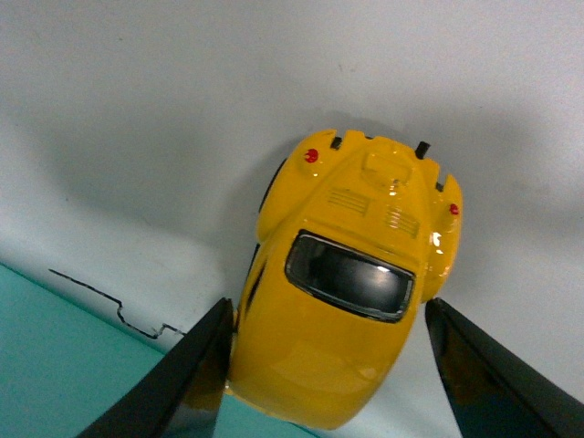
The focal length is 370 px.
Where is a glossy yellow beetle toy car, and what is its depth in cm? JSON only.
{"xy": [350, 291], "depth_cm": 7.4}
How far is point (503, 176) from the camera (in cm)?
9.1
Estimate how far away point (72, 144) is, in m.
0.115
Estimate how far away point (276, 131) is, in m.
0.098
